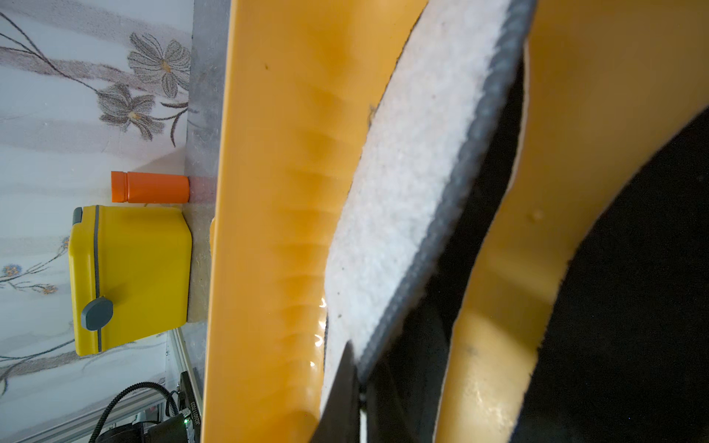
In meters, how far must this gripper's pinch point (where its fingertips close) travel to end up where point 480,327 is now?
0.05

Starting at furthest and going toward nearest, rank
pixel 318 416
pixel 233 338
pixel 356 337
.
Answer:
pixel 318 416, pixel 233 338, pixel 356 337

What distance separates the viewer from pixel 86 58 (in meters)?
0.44

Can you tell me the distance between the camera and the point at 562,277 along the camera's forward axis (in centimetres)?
8.1

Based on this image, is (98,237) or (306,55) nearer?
(306,55)

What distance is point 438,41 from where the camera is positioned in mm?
76

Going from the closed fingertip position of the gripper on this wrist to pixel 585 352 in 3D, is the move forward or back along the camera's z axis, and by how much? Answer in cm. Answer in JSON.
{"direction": "back", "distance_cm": 2.1}

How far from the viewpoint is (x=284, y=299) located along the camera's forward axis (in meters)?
0.17

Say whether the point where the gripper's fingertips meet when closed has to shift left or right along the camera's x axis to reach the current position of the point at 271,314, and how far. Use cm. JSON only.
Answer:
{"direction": "left", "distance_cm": 5.9}

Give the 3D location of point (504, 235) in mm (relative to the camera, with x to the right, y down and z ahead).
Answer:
(55, 7, 94)

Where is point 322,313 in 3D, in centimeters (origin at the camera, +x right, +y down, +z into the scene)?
(-2.7, 6.7, 18.3)

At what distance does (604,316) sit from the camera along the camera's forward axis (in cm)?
7.2

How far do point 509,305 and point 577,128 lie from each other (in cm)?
6.0

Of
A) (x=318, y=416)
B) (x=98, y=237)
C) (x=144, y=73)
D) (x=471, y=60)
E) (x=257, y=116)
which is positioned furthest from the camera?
(x=144, y=73)

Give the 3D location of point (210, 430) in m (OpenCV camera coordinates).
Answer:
(-0.097, 0.130, 0.162)

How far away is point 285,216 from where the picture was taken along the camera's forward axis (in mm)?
152

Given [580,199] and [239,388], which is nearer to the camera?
[580,199]

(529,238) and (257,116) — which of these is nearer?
(529,238)

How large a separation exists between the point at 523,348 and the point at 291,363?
156 millimetres

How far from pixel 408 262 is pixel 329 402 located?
0.137 ft

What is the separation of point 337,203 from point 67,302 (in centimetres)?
74.0

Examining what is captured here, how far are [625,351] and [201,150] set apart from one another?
0.52 metres

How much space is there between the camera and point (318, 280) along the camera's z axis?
0.583 ft

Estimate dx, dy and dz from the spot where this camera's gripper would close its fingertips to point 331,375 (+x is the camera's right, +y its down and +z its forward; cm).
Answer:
(-1.2, 0.9, 0.4)

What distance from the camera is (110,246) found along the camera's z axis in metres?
0.40

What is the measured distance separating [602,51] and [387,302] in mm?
95

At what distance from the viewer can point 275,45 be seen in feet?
0.40
